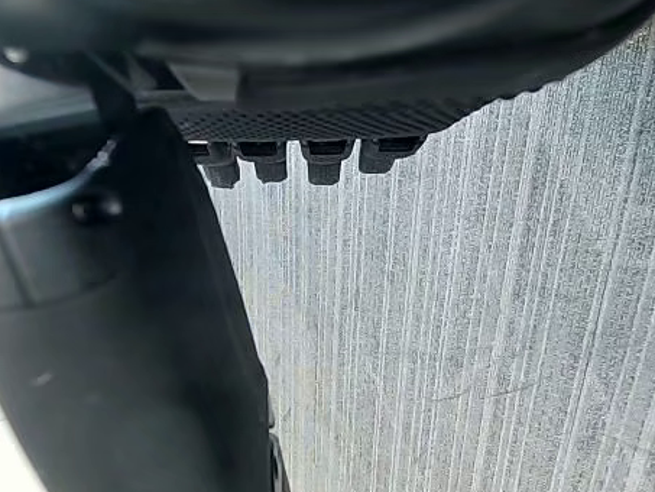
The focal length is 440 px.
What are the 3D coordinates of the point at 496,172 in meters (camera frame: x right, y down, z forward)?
(0.234, -0.102, 0.628)

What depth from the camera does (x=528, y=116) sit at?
59.0 centimetres

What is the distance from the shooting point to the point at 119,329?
5.1 cm

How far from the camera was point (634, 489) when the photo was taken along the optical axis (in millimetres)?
591

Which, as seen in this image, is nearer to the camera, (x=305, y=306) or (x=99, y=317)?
(x=99, y=317)

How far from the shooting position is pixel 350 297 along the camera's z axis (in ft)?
2.778

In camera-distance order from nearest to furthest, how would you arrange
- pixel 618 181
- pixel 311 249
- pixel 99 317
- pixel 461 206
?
1. pixel 99 317
2. pixel 618 181
3. pixel 461 206
4. pixel 311 249

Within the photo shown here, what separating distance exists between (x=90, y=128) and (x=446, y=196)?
66.7 centimetres

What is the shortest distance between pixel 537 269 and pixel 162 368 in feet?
2.107

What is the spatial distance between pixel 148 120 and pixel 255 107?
0.015m

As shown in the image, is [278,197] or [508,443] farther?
[278,197]

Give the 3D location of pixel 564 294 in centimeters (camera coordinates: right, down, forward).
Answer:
(31.5, 6.5, 60.0)

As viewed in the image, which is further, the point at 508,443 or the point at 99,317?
the point at 508,443

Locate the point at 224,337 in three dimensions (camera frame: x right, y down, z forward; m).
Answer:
(-0.015, 0.013, 0.062)

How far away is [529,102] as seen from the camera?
23.07 inches

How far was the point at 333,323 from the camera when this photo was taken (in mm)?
890

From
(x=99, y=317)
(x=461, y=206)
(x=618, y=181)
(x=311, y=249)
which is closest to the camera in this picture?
(x=99, y=317)

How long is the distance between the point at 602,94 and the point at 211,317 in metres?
0.611

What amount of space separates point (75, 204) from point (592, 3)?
0.064m

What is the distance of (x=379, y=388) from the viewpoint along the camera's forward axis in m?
0.843

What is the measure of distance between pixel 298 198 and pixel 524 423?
55.4 cm

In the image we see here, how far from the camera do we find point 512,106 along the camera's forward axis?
1.969 feet

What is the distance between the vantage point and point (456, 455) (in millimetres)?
759
